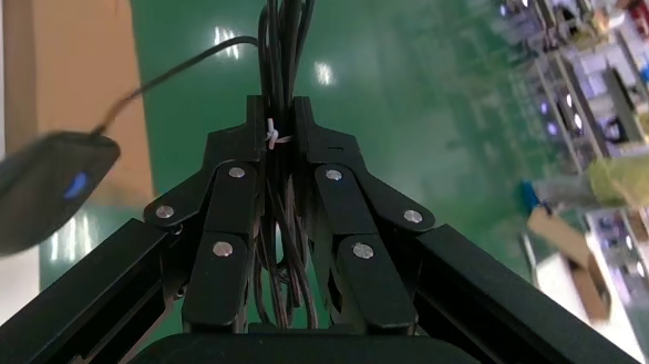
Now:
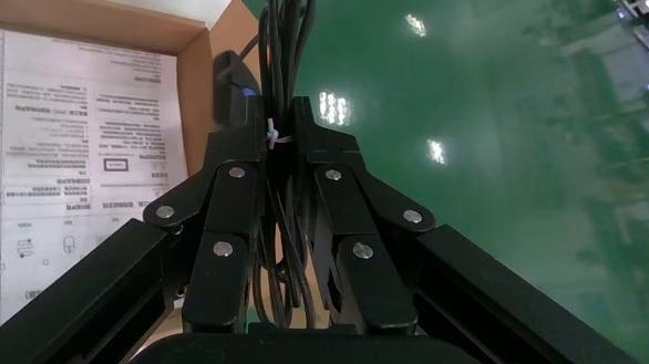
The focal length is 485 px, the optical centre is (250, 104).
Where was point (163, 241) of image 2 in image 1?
on the gripper
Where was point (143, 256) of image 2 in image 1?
on the gripper
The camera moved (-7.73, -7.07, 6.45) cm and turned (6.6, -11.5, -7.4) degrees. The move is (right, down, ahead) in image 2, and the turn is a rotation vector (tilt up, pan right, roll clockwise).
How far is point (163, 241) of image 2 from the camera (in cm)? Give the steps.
Match in image 1: it moves with the camera, so can't triangulate
Estimated depth ≈ 9.4 cm
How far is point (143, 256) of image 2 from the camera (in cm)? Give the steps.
Match in image 1: it moves with the camera, so can't triangulate
Estimated depth ≈ 8.8 cm
